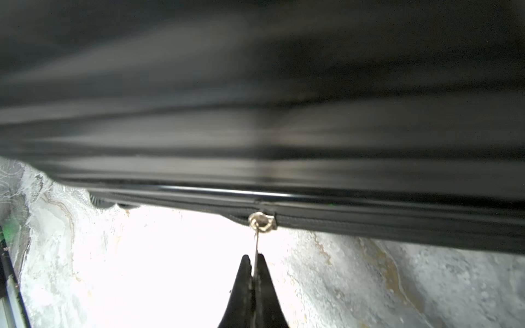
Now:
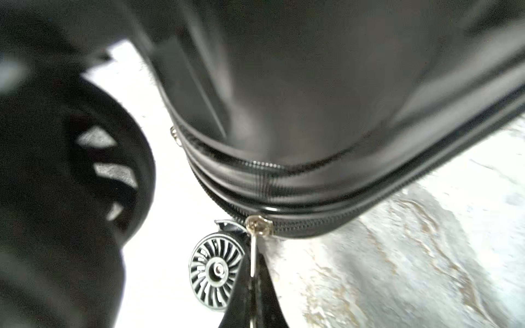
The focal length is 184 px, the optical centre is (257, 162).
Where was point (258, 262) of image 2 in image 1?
on the gripper
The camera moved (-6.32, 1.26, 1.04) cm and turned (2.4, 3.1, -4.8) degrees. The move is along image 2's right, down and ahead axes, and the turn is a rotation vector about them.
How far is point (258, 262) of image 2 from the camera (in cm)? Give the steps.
In image 1: it moves with the camera, so can't triangulate
Depth ≈ 8.5 cm
